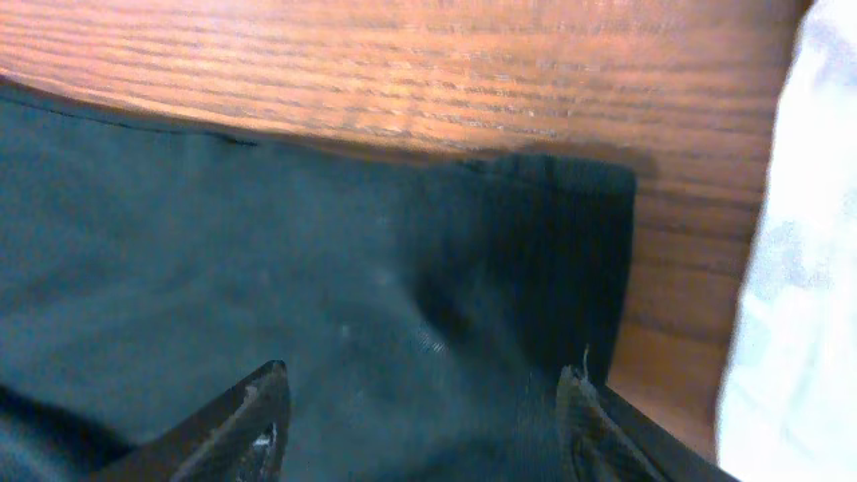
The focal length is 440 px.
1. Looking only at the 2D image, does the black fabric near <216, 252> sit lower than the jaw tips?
No.
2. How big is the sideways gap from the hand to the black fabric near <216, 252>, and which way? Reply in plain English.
Measured left/right from the fingertips, the black fabric near <216, 252> sits 8.3cm to the left.
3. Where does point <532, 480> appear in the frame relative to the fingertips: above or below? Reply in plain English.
Point <532, 480> appears below the fingertips in the frame.
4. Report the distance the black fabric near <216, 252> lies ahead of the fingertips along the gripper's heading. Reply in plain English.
The black fabric near <216, 252> lies ahead of the gripper tips, along the gripper axis, by 8.1cm.
